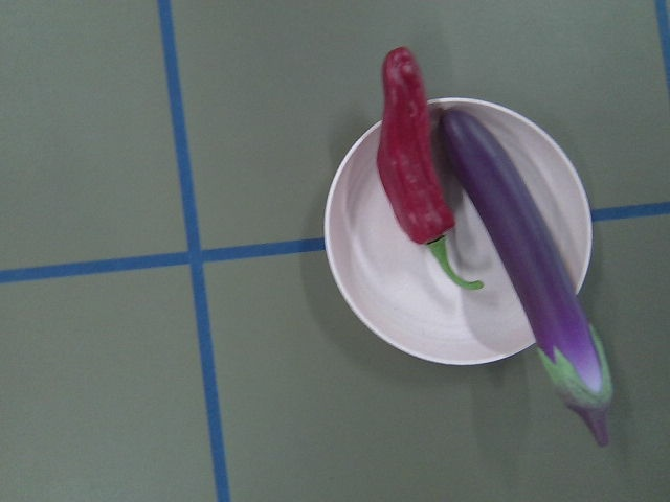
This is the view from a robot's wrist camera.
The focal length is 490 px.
In three-dimensional space, how far apart are the spot at (353, 461) and the spot at (261, 236), in cm? Just the number.
Answer:
18.9
In three-dimensional space, how far apart are the spot at (120, 201) and the spot at (112, 305), in cm? Just the number.
Answer:
8.1
In three-dimensional space, how far apart are the spot at (65, 44) and the spot at (515, 471), in cm? Just the number.
Answer:
48.5
distance from camera to the spot at (515, 471), in cm? Just the number.
Answer:
38.4
